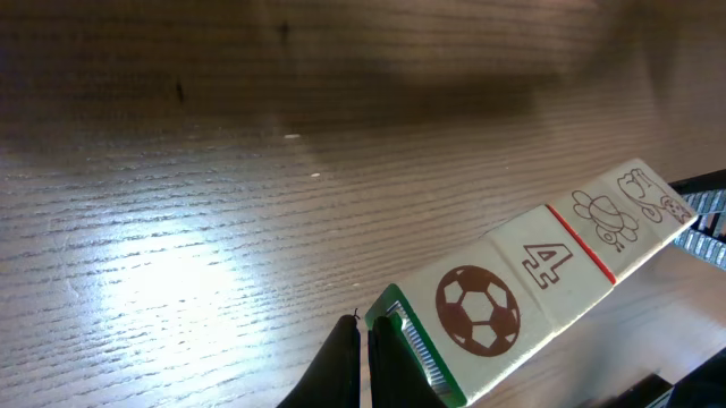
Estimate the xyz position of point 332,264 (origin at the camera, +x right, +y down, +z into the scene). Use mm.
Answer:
(-15, 26, 161)

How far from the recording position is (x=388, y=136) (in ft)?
0.50

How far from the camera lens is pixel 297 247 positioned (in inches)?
5.90

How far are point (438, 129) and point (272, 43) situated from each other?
79 millimetres

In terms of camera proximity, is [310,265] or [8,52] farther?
[310,265]

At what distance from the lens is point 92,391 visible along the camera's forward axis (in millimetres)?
130

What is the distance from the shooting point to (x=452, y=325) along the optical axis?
0.09 metres

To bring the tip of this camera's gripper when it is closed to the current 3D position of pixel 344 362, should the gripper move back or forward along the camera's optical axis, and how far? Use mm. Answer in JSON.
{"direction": "back", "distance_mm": 27}

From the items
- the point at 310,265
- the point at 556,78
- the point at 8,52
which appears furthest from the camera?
the point at 556,78

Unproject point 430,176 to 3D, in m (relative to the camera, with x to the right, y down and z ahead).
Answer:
(0.030, -0.013, 0.170)

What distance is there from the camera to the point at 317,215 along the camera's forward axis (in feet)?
0.49

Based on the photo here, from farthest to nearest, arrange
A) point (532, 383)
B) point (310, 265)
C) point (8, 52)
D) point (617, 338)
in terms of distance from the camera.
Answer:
1. point (617, 338)
2. point (532, 383)
3. point (310, 265)
4. point (8, 52)

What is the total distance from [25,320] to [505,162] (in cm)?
20.3

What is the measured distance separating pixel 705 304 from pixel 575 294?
525 mm

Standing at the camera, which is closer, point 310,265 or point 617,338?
point 310,265

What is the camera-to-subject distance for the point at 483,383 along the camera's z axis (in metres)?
0.08

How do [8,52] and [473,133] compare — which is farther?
[473,133]

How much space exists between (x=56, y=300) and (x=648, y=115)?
0.33 metres

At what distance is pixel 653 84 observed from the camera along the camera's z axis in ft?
0.77

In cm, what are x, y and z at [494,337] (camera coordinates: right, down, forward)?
(3.1, 3.2, 8.8)

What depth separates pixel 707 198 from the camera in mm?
134

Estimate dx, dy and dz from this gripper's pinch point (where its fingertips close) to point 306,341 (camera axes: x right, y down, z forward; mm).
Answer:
(-26, 30, 74)

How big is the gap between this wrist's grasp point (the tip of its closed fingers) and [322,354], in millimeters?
26

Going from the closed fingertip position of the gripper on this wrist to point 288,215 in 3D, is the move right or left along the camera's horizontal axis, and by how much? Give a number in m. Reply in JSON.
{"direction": "left", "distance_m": 0.029}

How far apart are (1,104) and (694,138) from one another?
1.318ft

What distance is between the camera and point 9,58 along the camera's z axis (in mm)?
92

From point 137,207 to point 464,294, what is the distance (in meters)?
0.10
